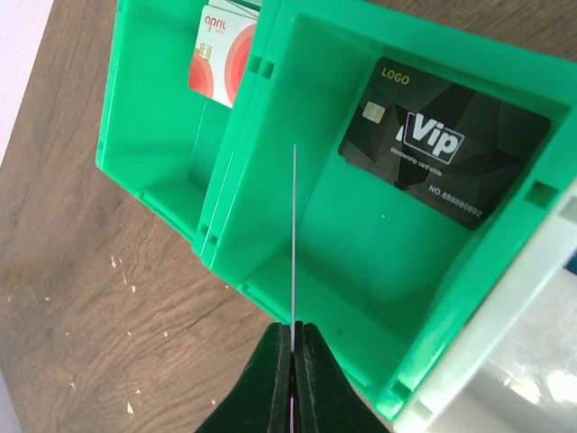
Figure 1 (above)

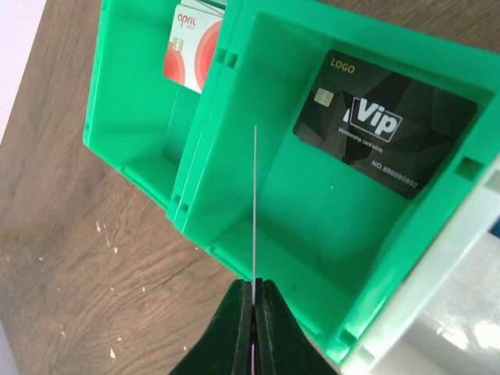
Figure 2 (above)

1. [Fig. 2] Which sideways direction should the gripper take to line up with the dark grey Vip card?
Right.
